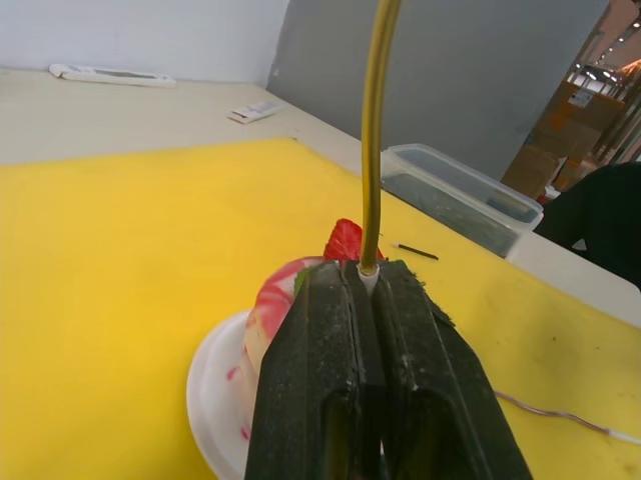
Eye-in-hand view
what is distance of the spot at pixel <486, 221> to the camera
I need it in cm. Tell me briefly.
=> About 46.8cm.
Report the depth value at the spot at pixel <591, 371>. I need it in cm. Tell me briefly.
=> About 32.1cm.
distance from camera to the spot at pixel <265, 23> (cm)? Tell me briefly.
=> Its depth is about 83.4cm.
I want to know how far the spot at pixel <329, 348> is from the camera. I need it in cm. Tell me briefly.
=> Roughly 6.1cm from the viewpoint.
distance from camera to the spot at pixel <429, 245> (cm)? Tell me briefly.
=> Around 42.6cm.
Ranking the spot at pixel <476, 207> and the spot at pixel <467, 268> by distance from the camera, which comes out farther? Tell me briefly.
=> The spot at pixel <476, 207>, it's more distant.
